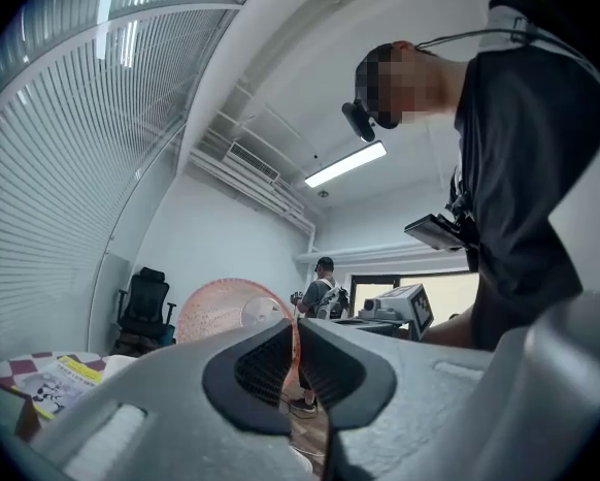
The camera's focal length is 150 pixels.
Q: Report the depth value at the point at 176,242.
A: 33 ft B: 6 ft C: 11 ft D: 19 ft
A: B: 6 ft
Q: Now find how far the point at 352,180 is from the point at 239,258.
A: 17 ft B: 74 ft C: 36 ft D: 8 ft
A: D: 8 ft
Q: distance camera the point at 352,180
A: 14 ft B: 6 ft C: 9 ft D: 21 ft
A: C: 9 ft
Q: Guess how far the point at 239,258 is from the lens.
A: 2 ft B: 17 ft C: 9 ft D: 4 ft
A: C: 9 ft
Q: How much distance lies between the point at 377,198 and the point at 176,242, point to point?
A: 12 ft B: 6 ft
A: A: 12 ft
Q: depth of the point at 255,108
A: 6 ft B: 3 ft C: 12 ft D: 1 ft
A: A: 6 ft
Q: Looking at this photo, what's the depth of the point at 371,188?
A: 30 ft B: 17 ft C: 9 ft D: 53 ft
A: C: 9 ft
